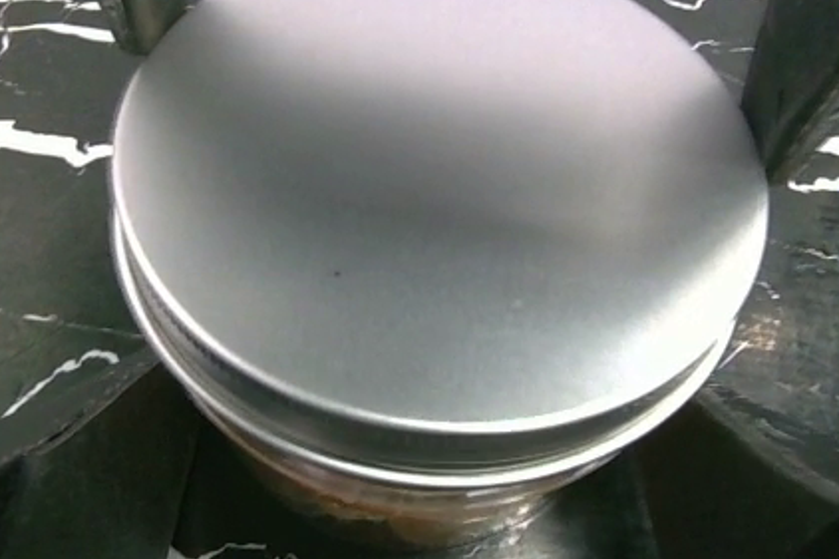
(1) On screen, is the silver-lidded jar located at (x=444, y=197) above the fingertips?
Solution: Yes.
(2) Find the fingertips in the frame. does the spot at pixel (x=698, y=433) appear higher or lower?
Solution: Lower.
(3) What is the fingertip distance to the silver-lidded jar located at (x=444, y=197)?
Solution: 0.064 m.
